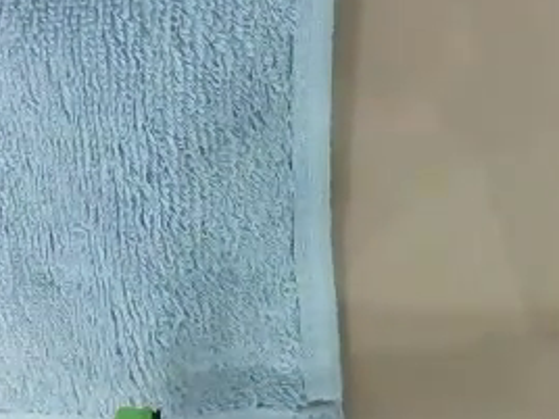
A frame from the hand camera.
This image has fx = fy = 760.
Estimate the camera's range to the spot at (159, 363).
The depth is 6.2 inches.

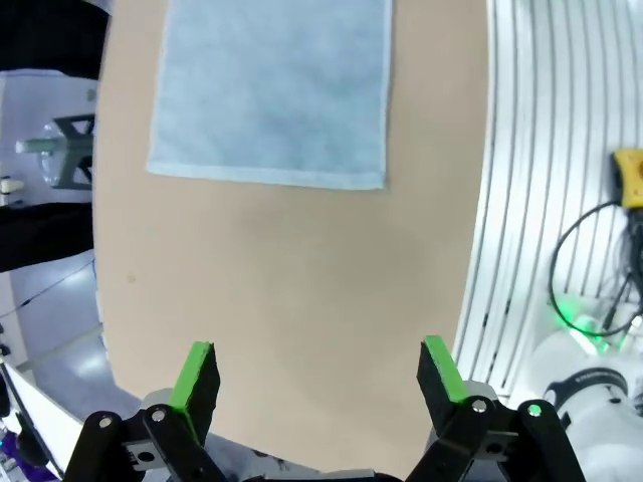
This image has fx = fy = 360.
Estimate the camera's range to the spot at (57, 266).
The depth is 75.8 inches.

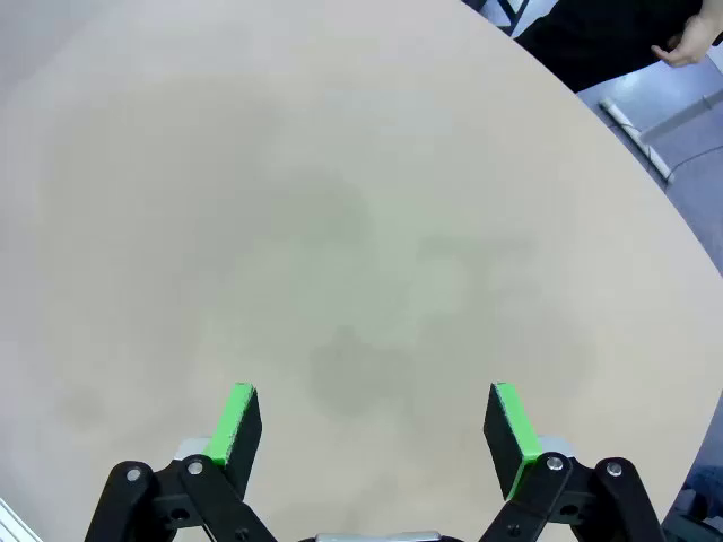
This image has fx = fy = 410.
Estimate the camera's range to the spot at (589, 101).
The depth is 54.7 inches.

